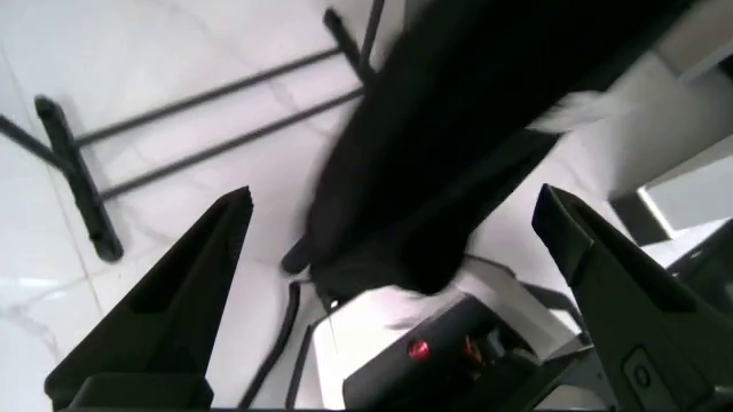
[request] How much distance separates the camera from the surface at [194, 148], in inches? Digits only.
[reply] 34.5
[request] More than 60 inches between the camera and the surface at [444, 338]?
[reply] No
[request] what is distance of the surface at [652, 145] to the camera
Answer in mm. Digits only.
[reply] 1149
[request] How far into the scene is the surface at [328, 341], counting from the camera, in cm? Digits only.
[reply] 55.7
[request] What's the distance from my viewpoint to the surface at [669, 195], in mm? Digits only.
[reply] 904
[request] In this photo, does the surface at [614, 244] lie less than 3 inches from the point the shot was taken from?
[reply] No
